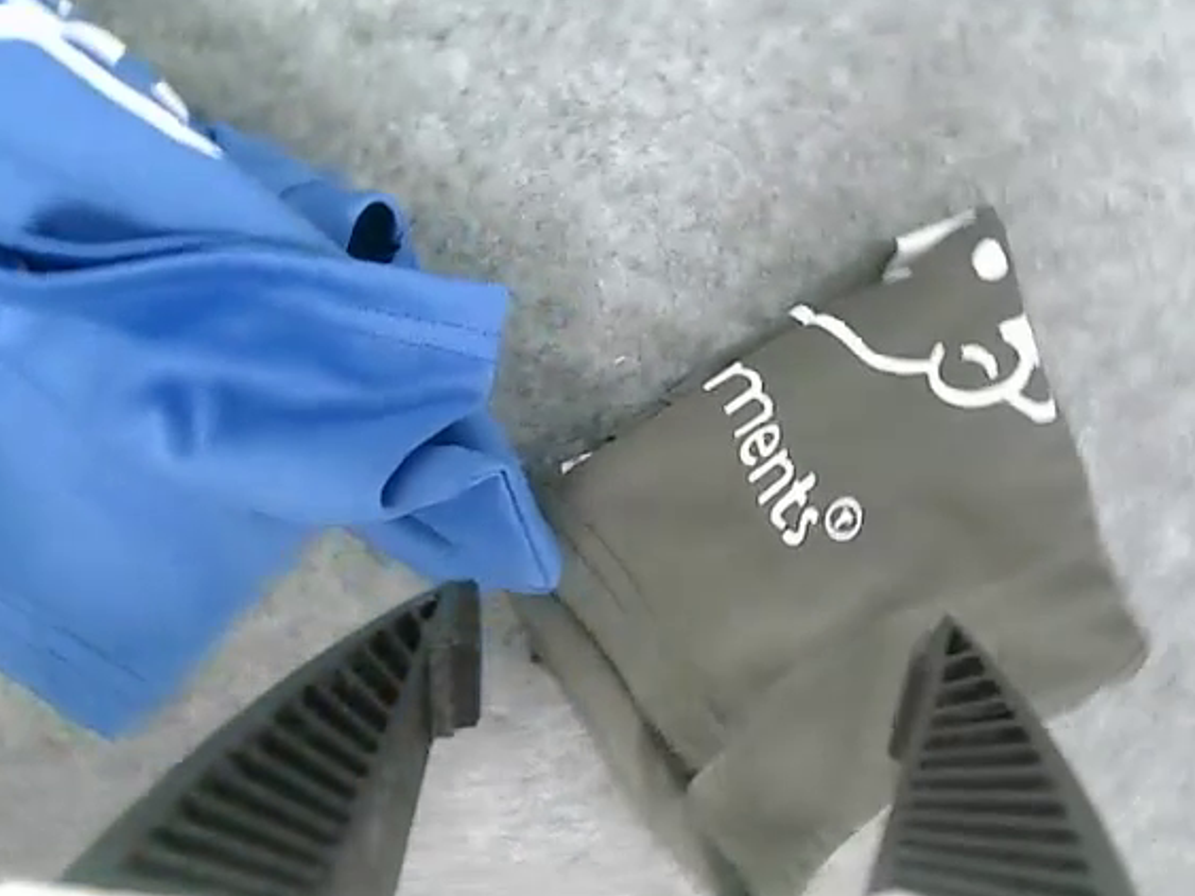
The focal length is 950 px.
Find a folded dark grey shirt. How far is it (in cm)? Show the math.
Position in the image: (862, 563)
Edge pixels: (596, 742), (1064, 415)
Size in the image = sqrt((1064 - 596)^2 + (742 - 415)^2) = 571 px
Real size: about 17.0 cm
Distance = focal length * real size / size in the image = 950 * 17.0 / 571 = 28.3 cm
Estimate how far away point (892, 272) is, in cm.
27.1
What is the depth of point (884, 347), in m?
0.267
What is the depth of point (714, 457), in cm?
26.0
